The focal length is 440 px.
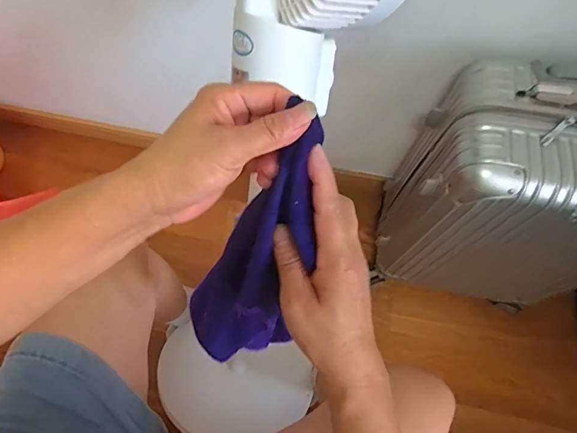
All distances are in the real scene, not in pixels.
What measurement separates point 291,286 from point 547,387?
972 millimetres

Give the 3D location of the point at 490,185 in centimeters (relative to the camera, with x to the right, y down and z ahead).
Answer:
(27.1, -4.1, 60.9)

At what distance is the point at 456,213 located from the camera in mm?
673

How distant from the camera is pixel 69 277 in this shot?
0.914 ft

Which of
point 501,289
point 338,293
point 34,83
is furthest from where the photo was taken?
point 34,83

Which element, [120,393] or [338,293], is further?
[120,393]

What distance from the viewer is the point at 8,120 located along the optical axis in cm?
106.5

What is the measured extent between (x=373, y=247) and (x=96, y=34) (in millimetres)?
836

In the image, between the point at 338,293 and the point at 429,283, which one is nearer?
the point at 338,293

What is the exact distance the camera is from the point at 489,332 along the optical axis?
105.8 centimetres

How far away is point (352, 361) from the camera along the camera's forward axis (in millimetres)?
293

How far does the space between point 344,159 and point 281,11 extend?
0.62 metres

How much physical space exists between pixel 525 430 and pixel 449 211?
641mm

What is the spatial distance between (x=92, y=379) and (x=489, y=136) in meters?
0.59

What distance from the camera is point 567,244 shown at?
0.69 metres

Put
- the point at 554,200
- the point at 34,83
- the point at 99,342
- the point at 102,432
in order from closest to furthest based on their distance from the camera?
the point at 102,432, the point at 99,342, the point at 554,200, the point at 34,83

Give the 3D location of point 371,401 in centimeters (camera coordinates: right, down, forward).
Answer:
(5.5, 12.3, 29.4)

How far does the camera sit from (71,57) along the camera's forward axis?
1.01 meters

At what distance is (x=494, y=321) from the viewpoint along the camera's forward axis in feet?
3.48

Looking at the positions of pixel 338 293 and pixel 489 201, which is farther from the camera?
pixel 489 201

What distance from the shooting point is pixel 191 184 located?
258 millimetres

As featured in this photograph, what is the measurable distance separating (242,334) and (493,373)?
83.4cm

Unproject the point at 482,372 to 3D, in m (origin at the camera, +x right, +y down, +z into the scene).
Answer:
(0.446, 0.360, 1.044)
